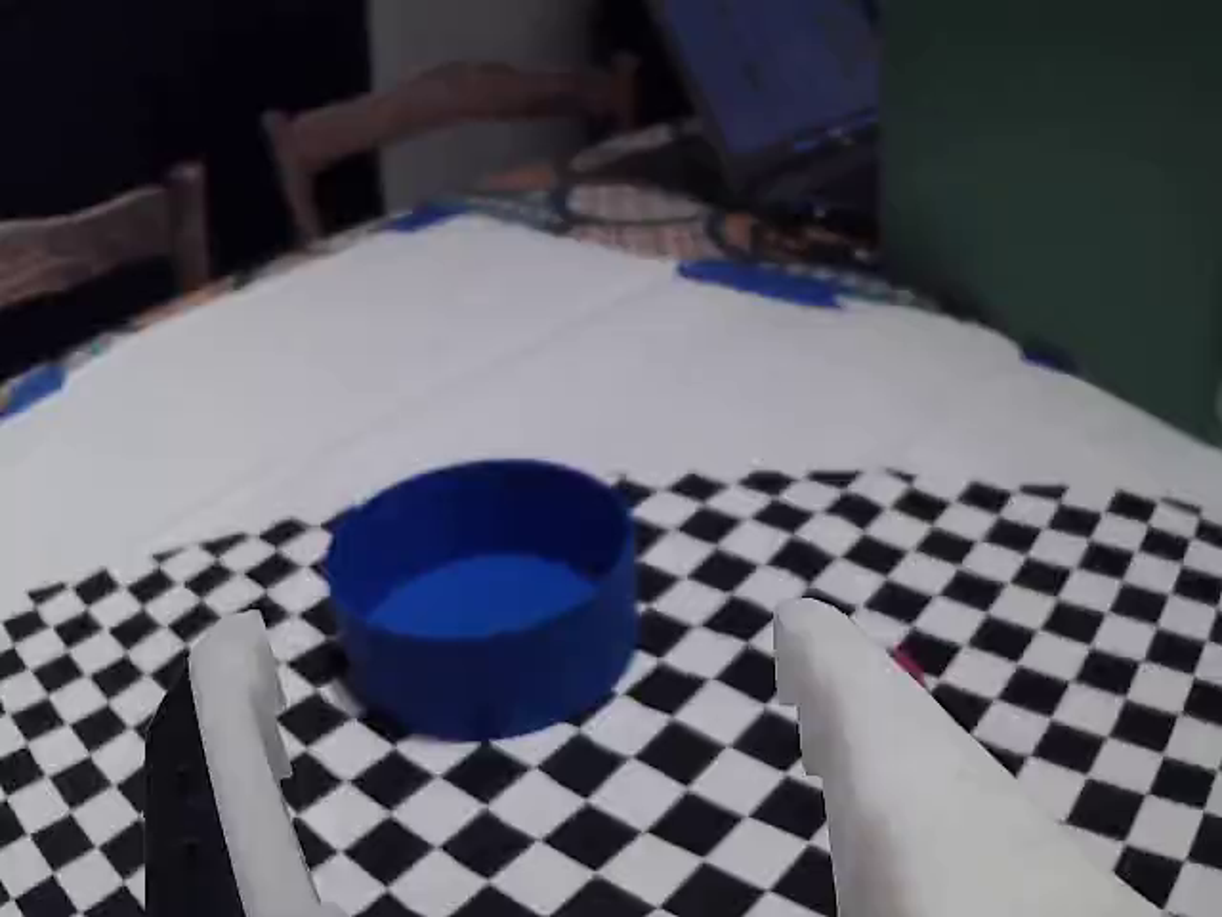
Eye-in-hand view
Q1. Estimate the box @ 484,610's real width, not how big it looks in the image.
A1. 9.4 centimeters

Q2. What's the camera depth reading for the box @ 484,610?
A2. 35.7 centimeters

